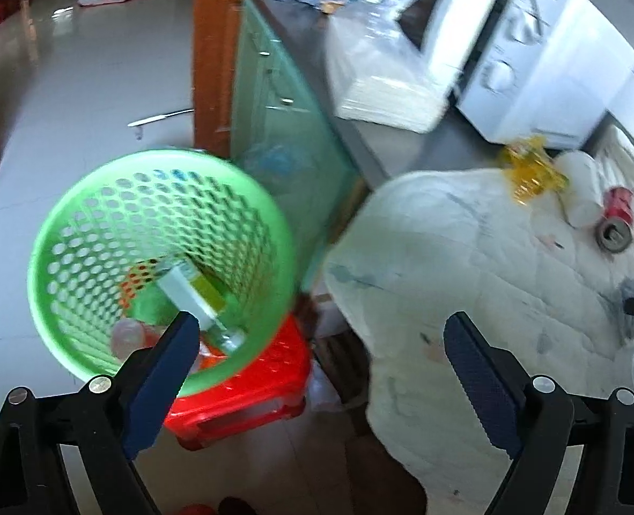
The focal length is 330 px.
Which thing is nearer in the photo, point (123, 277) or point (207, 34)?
point (123, 277)

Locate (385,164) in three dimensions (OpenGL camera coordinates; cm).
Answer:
(6.8, 9.2, -31.3)

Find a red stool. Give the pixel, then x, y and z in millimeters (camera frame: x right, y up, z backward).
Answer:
[255,394], at (-93, -208, -467)

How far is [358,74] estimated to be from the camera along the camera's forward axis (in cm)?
30.4

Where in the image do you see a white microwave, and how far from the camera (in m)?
[534,56], 0.257 m

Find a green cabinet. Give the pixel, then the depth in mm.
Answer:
[282,115], 561 mm

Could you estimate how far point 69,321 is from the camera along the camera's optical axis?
25.8cm

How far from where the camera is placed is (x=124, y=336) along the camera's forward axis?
33.4 cm

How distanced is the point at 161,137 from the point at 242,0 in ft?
2.555

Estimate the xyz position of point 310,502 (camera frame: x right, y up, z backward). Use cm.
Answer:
(-2.2, -67.6, -72.4)

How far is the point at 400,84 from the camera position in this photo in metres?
0.307

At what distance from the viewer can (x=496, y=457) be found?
0.624 feet

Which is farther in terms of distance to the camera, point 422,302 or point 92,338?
point 92,338

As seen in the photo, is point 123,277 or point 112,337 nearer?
point 112,337

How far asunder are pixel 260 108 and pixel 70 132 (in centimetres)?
122.3

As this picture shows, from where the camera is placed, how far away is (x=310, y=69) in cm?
41.4

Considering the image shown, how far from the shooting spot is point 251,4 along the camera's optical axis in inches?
25.28

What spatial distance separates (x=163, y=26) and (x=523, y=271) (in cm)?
291.6

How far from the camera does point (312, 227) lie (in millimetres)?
518

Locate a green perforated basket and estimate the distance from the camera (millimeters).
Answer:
(73, 222), 289 millimeters

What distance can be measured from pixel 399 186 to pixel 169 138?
1334 millimetres
